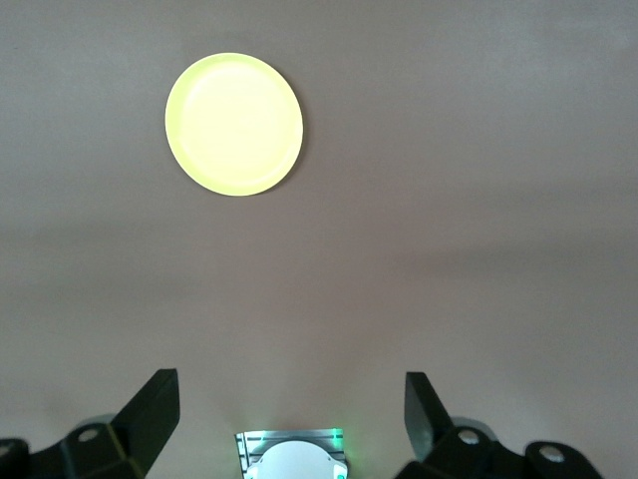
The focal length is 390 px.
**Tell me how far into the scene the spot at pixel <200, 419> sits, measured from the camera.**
It's about 27.4 in away.

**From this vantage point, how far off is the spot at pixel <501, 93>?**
Estimated at 20.2 in.

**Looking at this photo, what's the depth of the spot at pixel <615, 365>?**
Its depth is about 25.4 in.

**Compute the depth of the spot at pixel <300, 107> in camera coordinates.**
The camera is 20.6 in from the spot at pixel <300, 107>.

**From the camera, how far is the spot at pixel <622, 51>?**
Maybe 19.5 in.

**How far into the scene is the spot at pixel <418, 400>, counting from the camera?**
I'd estimate 5.0 in.

